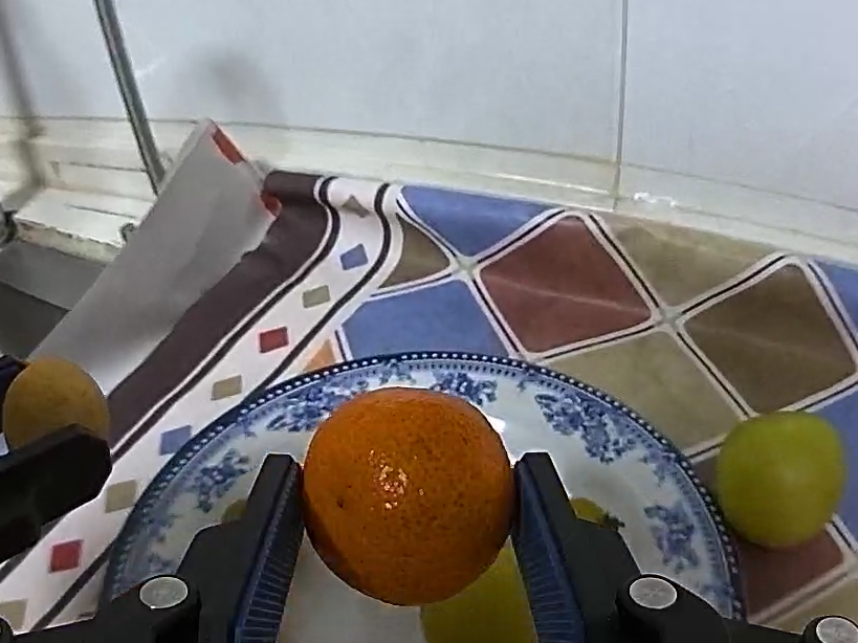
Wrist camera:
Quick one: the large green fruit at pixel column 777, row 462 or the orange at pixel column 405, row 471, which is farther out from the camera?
It's the large green fruit.
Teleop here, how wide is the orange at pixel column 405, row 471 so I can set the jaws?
Close to 3.7 centimetres.
